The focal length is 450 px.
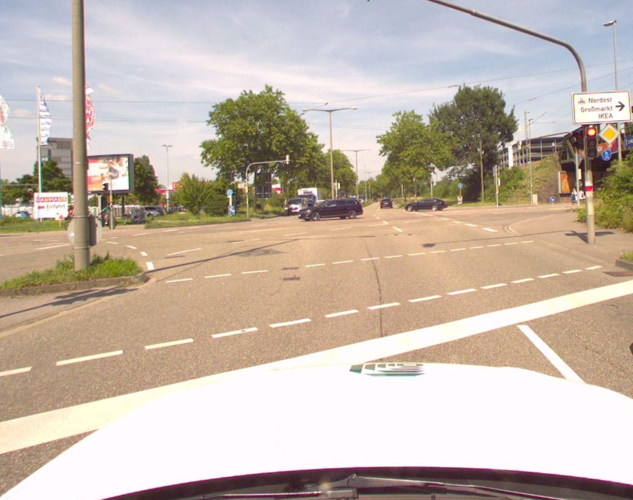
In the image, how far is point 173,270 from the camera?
10307 millimetres

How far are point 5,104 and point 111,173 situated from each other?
16.0m

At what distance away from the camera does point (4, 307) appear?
7516 mm

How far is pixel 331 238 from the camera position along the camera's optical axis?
16.1 m

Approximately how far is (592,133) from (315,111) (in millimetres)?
30893

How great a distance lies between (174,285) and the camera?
859 cm

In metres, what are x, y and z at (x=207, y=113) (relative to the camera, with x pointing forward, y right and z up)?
(46.60, -10.82, 13.75)

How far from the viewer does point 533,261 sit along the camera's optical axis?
9.33 metres

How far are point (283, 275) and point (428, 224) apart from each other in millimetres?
14786

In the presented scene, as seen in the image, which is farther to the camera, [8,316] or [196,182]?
[196,182]

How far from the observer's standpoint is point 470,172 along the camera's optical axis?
6034 centimetres

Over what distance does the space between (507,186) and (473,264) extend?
5224cm

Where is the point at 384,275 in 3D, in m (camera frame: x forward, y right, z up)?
(8.48, 1.31, -0.46)

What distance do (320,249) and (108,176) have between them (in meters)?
28.1

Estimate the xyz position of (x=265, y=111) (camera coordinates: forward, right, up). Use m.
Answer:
(46.57, -5.01, 14.13)

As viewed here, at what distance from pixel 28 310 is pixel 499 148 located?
216ft

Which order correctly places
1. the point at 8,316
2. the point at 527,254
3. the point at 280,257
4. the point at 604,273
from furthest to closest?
1. the point at 280,257
2. the point at 527,254
3. the point at 604,273
4. the point at 8,316

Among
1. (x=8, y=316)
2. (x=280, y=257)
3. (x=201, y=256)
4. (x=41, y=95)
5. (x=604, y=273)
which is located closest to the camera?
(x=8, y=316)

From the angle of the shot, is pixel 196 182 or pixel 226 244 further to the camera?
pixel 196 182

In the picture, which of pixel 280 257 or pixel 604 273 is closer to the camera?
pixel 604 273

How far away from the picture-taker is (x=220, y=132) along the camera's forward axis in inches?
1829

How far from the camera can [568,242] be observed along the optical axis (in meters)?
12.1

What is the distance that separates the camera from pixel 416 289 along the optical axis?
23.2 feet
